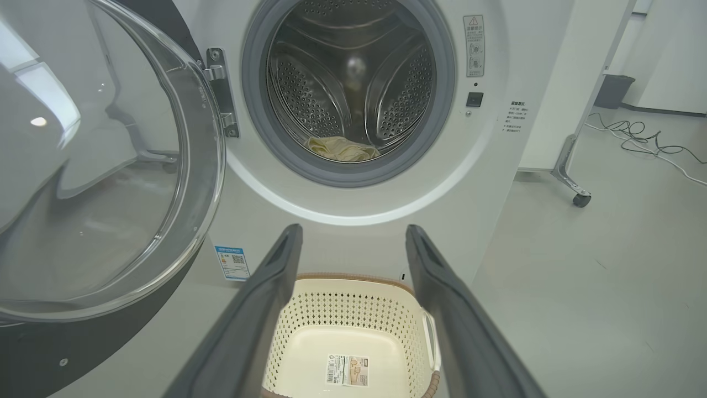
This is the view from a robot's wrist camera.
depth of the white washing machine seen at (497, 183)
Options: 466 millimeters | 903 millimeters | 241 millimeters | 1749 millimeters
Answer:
466 millimeters
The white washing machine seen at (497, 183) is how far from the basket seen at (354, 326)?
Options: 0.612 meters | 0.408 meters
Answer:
0.408 meters
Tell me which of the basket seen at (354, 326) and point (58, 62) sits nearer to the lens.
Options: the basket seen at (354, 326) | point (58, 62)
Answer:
point (58, 62)
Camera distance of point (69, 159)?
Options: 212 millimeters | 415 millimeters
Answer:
212 millimeters
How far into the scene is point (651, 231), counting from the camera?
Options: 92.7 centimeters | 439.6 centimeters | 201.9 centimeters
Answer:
92.7 centimeters
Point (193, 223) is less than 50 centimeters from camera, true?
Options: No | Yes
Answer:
Yes
